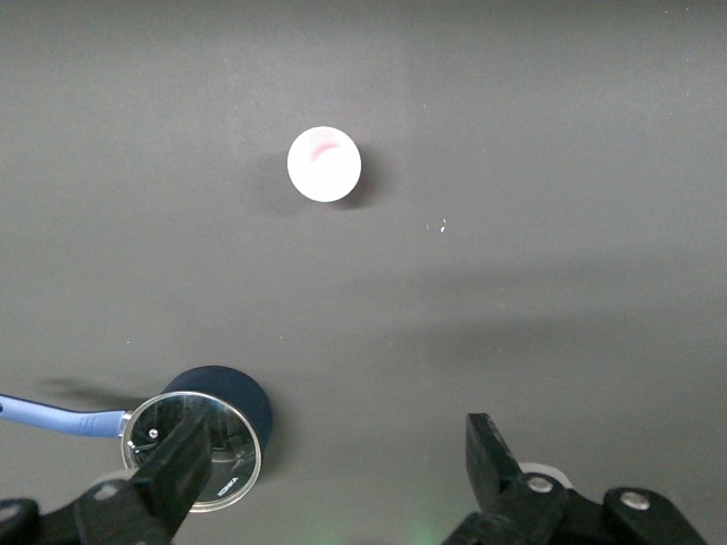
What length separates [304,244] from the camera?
55.8 centimetres

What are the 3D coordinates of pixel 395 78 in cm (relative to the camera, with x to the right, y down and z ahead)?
(3.3, -23.0, 50.9)

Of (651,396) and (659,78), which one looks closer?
(659,78)

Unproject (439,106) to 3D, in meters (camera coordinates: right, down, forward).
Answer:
(0.084, -0.201, 0.515)

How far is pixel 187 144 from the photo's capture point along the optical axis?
1.739ft

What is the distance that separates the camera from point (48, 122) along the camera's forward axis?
0.526 m

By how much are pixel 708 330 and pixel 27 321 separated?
910mm

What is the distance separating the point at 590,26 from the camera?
0.491m

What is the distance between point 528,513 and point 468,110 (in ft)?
1.625

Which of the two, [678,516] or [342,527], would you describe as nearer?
[678,516]

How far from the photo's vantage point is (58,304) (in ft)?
1.913

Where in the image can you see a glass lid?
[235,441]

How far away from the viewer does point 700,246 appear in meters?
0.549

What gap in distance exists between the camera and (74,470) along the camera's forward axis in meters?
0.641

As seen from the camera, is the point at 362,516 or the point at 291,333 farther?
the point at 362,516

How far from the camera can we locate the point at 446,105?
0.514 m

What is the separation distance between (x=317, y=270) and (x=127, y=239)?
246 mm

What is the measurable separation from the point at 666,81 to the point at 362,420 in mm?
565
